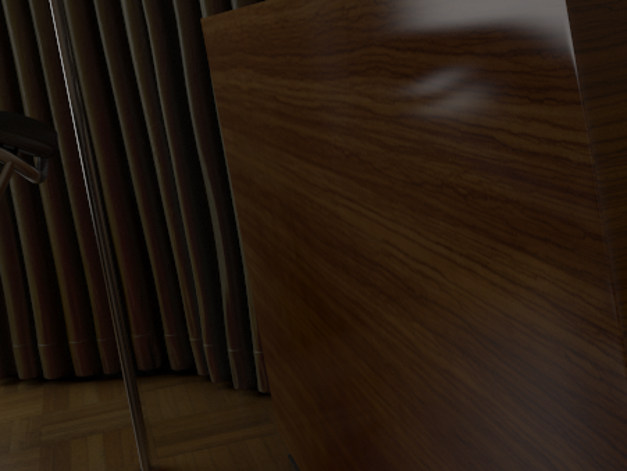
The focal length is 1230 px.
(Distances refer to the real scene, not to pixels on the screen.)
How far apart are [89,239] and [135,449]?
2.31 feet

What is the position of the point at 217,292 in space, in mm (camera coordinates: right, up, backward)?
(-237, -140, -3037)

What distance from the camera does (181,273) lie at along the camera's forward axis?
10.1ft

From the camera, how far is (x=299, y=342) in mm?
1897

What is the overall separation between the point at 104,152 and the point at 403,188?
215cm

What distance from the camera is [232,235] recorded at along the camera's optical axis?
2914 millimetres

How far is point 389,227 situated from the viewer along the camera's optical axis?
117cm

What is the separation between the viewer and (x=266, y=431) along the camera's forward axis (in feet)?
8.88

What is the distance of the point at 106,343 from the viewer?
328 cm

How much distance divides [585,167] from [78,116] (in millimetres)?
1866

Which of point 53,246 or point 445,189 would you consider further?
point 53,246

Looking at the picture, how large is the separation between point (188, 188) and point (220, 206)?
0.12 metres

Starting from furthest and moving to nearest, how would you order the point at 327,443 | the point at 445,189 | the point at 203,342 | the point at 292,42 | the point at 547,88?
the point at 203,342 → the point at 327,443 → the point at 292,42 → the point at 445,189 → the point at 547,88

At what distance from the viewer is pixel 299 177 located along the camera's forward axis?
159cm

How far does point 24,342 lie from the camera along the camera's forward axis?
11.0 feet

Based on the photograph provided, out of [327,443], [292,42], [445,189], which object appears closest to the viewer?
[445,189]

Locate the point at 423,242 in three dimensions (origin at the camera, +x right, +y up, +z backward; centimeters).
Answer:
(9, 0, -107)

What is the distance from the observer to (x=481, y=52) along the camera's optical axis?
2.68 feet

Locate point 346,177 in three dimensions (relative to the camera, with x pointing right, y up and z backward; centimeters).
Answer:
(3, 6, -131)

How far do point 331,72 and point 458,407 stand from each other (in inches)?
15.1

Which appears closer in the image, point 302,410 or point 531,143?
point 531,143

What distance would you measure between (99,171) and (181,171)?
32 centimetres

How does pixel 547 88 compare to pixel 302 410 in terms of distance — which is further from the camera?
pixel 302 410
